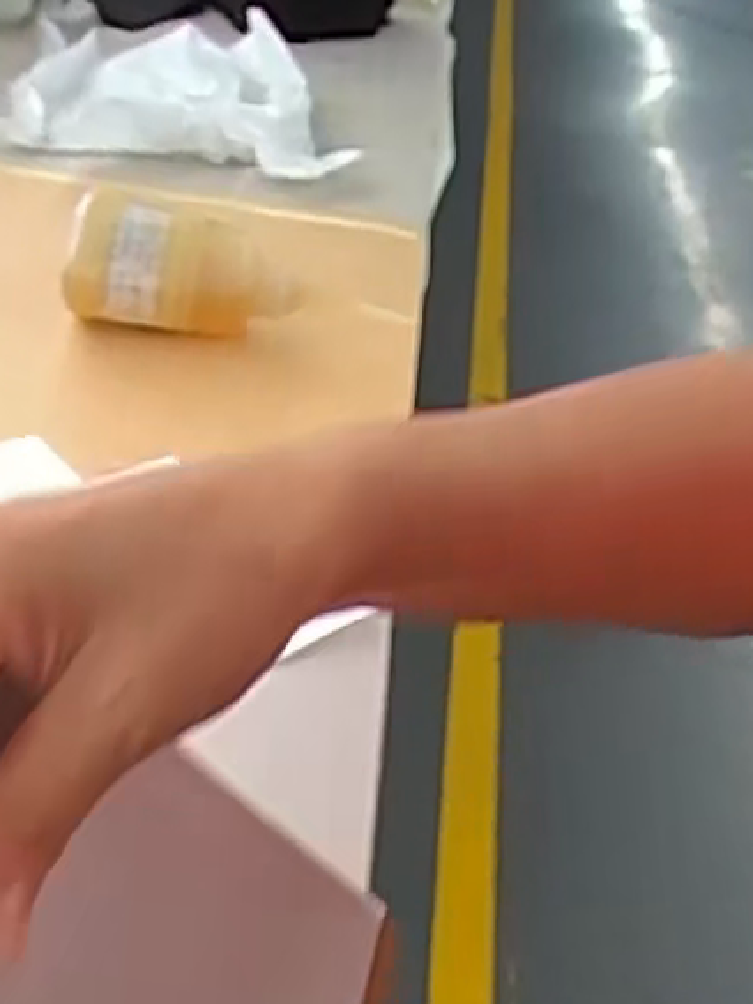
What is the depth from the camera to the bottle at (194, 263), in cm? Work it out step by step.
Edge pixels: (68, 255), (300, 287)
Actual size parallel to the image plane ≈ 12.2 cm
Size in the image = √((300 - 68)² + (287 - 255)²) = 234 px
Focal length ≈ 1290 px
Depth = focal length × actual size / size in the image = 1290 × 12.2 / 234 = 67.3 cm
